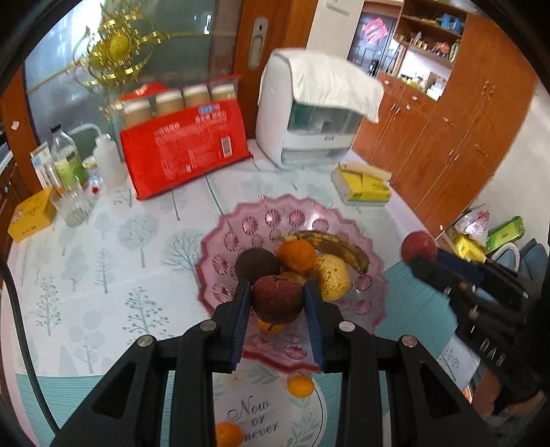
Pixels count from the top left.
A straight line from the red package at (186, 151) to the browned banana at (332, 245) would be 0.333 meters long.
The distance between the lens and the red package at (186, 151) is 0.383 meters.
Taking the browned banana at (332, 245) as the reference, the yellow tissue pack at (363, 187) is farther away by 0.132 meters.
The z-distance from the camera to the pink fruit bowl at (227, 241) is 0.310 meters.
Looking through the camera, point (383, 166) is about 1.881 meters away.
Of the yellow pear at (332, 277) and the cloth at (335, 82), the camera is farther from the cloth.
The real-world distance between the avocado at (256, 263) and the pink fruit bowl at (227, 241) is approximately 0.063 meters.
